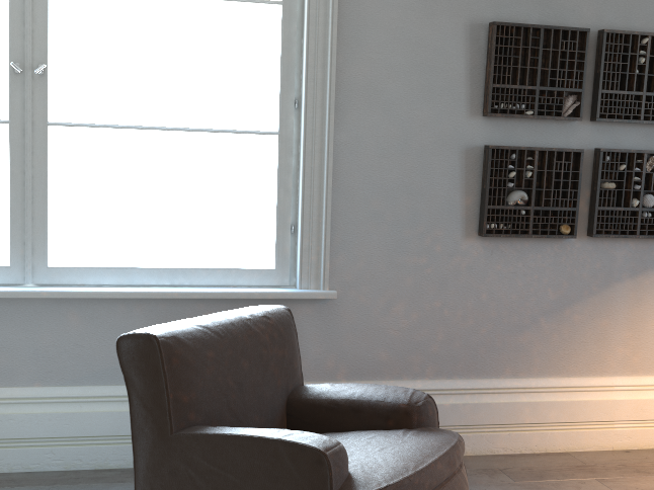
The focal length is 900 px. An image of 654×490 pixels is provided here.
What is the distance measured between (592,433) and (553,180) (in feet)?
4.08

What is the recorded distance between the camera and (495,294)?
4194mm

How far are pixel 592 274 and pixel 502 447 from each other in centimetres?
93

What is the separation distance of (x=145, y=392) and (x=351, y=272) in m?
1.54

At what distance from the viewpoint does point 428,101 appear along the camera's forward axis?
13.3 ft

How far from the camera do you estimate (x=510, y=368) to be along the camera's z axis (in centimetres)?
424

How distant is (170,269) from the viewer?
12.7 feet

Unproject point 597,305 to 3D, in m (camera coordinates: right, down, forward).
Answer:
(1.30, 0.29, 4.32)

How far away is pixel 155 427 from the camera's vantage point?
105 inches

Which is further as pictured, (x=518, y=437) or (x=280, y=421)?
(x=518, y=437)

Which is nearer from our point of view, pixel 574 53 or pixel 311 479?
pixel 311 479

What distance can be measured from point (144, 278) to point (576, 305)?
2.03 m

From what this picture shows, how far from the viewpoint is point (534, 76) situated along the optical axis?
4.11 metres

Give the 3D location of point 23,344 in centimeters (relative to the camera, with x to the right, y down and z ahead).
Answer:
(-127, 42, 373)

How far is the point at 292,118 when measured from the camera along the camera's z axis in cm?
395

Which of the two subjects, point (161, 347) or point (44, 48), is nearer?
point (161, 347)

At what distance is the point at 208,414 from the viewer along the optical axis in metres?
2.76

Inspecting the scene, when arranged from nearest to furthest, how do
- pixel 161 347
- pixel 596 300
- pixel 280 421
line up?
pixel 161 347 → pixel 280 421 → pixel 596 300

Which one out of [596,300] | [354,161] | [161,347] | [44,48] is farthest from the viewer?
[596,300]

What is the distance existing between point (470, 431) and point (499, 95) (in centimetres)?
155

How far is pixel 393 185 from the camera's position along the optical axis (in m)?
4.04

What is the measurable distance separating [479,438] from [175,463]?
1962 mm

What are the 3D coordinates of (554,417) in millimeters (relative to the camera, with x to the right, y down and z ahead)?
(1081, 822, 4266)
